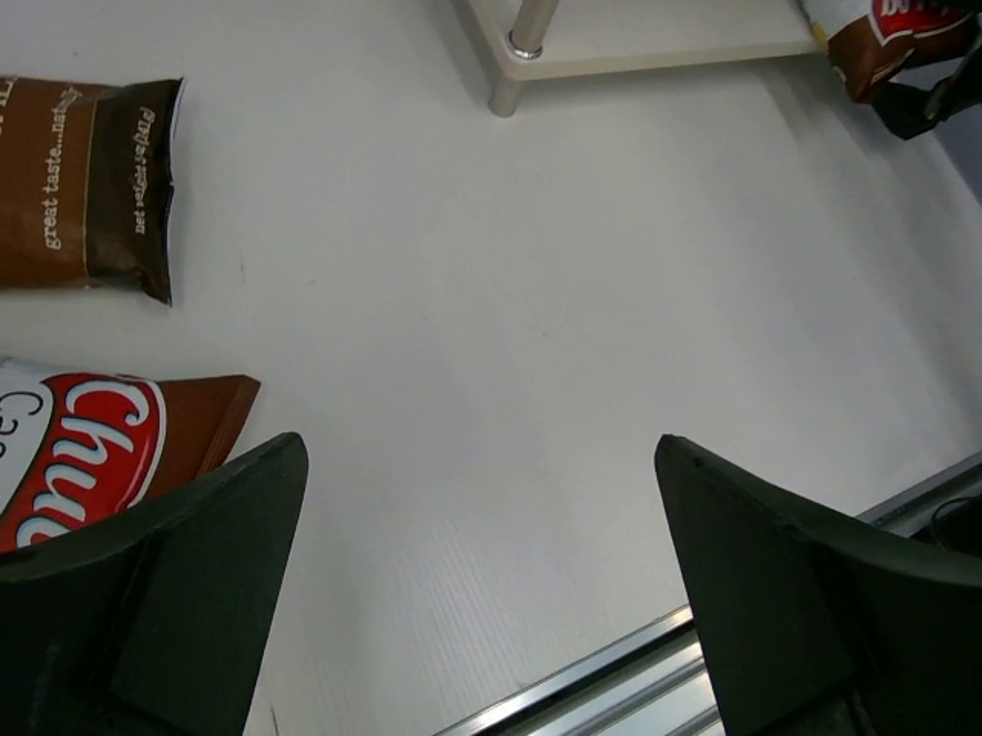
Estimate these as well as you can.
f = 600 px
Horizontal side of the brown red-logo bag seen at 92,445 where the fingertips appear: right
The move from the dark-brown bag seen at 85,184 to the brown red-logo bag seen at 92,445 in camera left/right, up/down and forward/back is 4.0 centimetres to the right, 14.3 centimetres down and 5.2 centimetres back.
